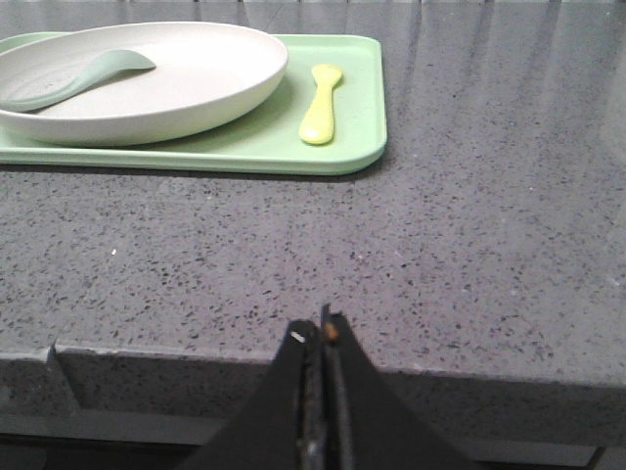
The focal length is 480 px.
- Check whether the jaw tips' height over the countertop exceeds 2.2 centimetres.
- yep
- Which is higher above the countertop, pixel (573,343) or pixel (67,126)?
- pixel (67,126)
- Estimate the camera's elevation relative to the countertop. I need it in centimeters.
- 14.0 centimetres
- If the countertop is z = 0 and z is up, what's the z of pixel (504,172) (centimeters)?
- 0.0 centimetres
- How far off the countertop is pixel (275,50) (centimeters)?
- 2.9 centimetres
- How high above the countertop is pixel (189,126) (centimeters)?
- 2.2 centimetres
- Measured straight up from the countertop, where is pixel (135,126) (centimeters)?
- 2.8 centimetres
